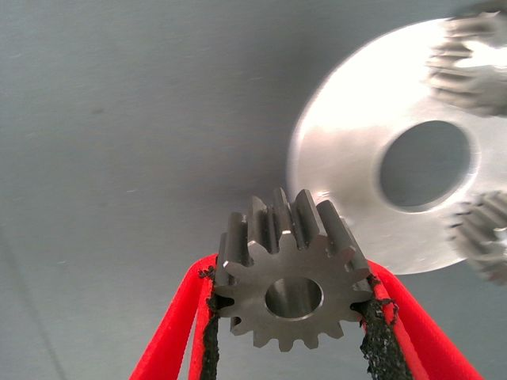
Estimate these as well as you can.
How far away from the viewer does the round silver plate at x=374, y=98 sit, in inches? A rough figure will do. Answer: Estimated at 6 inches.
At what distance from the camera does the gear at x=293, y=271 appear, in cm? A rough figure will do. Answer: Approximately 8 centimetres.
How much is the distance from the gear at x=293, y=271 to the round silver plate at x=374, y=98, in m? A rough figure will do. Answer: roughly 0.10 metres
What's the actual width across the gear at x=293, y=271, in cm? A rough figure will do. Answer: I'd put it at 4 centimetres.
